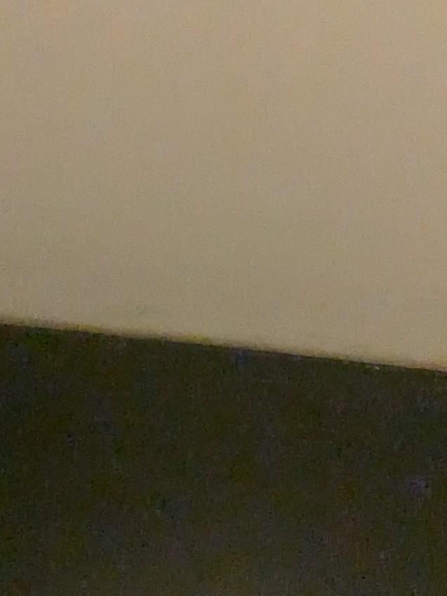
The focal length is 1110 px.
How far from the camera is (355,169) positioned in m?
1.10

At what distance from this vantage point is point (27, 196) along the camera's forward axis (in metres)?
1.12

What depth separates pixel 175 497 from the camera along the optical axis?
4.12 feet

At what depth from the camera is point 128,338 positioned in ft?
4.41

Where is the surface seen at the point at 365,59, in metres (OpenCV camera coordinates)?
(0.12, -0.21, 0.98)

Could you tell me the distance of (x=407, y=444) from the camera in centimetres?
138

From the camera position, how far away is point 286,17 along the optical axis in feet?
3.07

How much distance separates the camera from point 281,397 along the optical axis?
136 centimetres

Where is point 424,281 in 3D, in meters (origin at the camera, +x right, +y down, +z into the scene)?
(0.23, -0.02, 1.28)

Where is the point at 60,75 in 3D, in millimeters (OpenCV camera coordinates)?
(-143, -195, 979)

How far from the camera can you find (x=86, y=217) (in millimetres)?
1153

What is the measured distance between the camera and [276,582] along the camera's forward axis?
1232mm
